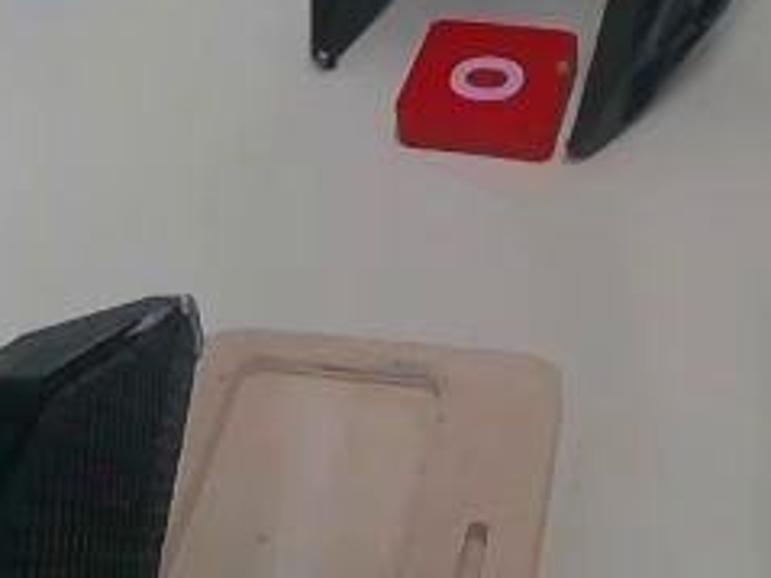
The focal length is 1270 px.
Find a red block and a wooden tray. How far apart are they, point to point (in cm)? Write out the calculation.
Red block: at (488, 85), depth ≈ 24.6 cm
Wooden tray: at (353, 540), depth ≈ 17.7 cm
Difference across the image ≈ 7.3 cm
Depth difference = 24.6 - 17.7 = 6.9 cm
Total distance = √(difference across the image² + depth difference²) = √(7.3² + 6.9²) = 10.0 cm
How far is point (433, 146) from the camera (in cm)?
24.1
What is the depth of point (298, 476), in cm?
18.5
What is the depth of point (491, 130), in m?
0.236
